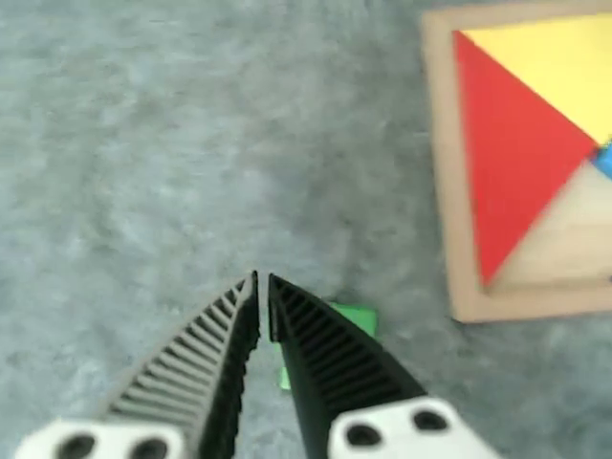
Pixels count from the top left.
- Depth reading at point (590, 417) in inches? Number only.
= 6.8
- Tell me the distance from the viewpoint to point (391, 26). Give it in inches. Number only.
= 5.9
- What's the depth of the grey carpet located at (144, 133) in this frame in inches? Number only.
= 6.3
